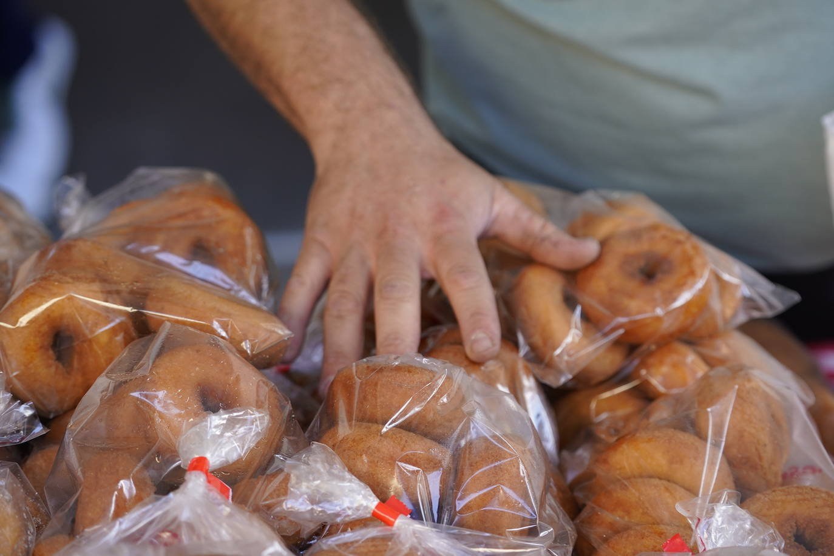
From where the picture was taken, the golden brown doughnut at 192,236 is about 58.9 centimetres away.
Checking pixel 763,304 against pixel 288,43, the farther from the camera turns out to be pixel 288,43.
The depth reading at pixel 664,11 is 77.0 centimetres.
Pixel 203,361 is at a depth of 48.5 centimetres.
